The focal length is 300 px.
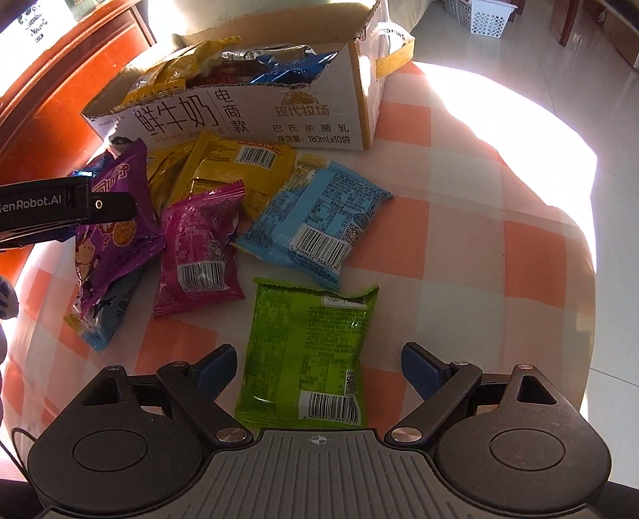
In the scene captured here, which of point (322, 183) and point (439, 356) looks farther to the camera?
point (322, 183)

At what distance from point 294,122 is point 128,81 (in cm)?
24.6

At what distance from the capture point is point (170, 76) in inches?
7.24

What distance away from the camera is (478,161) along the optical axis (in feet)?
0.638

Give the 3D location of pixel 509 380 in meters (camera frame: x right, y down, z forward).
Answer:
(0.058, 0.032, 0.075)

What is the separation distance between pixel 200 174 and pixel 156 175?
0.052 m

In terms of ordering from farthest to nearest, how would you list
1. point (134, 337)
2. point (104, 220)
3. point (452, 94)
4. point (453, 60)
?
point (453, 60) > point (452, 94) > point (134, 337) > point (104, 220)

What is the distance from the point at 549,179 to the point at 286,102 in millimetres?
215

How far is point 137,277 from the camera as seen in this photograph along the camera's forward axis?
187 mm

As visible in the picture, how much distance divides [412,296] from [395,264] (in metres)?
0.022

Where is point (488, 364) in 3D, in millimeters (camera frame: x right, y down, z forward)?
(98, 51, 148)

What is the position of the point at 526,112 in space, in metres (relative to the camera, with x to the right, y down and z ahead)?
(0.209, -0.166, 0.212)

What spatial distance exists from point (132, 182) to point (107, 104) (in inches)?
6.63

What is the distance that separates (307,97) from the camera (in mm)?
160

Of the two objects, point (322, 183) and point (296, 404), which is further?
point (322, 183)

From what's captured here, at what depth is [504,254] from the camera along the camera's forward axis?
168 mm

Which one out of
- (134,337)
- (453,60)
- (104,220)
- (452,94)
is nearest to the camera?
(104,220)

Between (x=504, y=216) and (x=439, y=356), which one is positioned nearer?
(x=439, y=356)

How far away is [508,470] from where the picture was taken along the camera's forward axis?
0.130ft

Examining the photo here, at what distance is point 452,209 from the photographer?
0.599 feet

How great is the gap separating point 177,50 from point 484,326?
466 mm

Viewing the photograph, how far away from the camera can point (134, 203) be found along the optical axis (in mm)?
157

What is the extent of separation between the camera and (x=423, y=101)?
22.3 centimetres
